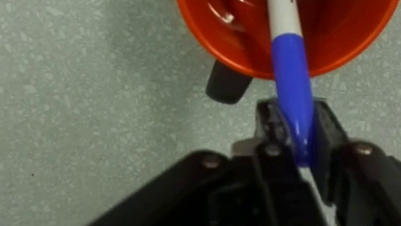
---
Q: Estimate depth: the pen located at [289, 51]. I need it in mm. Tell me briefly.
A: It's roughly 171 mm from the lens.
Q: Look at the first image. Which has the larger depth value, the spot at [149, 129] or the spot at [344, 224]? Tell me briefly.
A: Farther: the spot at [149, 129]
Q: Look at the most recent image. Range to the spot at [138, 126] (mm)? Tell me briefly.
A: The camera is 296 mm from the spot at [138, 126].
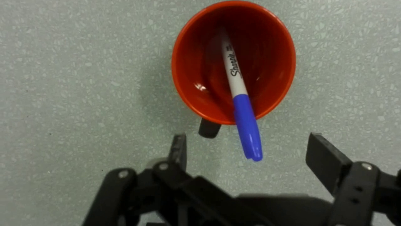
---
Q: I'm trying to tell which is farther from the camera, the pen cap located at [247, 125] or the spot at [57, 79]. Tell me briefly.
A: Looks like the spot at [57, 79].
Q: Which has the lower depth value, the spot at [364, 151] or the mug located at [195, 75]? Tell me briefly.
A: Should be the mug located at [195, 75].
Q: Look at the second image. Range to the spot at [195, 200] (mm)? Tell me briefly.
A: The spot at [195, 200] sits about 85 mm away.
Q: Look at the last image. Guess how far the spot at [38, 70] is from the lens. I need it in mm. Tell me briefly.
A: It's about 269 mm away.
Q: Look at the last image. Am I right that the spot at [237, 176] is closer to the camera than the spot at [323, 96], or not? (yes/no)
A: no
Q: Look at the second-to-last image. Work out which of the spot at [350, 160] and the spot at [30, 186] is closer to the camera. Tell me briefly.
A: It's the spot at [350, 160].
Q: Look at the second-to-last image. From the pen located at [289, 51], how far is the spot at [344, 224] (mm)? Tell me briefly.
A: It comes to 70 mm.
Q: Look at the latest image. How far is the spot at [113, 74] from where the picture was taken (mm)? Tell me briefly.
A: 263 mm.
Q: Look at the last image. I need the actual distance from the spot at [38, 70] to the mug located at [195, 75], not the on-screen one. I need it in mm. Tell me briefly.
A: That's roughly 190 mm.
